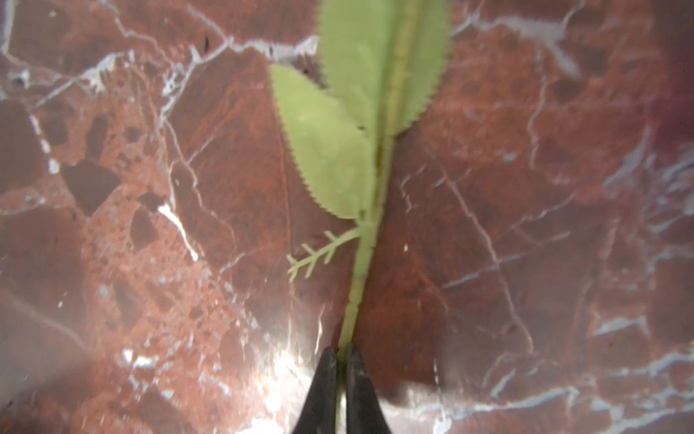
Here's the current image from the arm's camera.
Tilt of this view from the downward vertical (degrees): 8
